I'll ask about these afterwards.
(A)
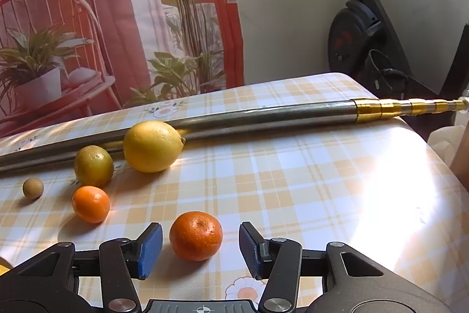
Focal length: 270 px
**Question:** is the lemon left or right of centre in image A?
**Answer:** Left.

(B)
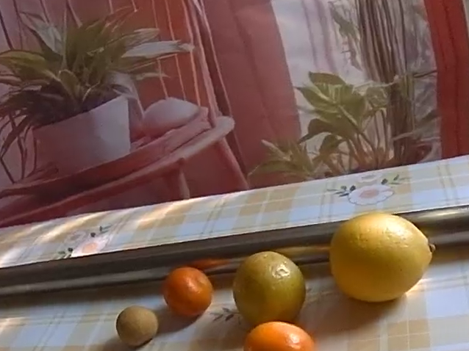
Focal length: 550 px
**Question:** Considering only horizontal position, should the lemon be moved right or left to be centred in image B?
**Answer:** Left.

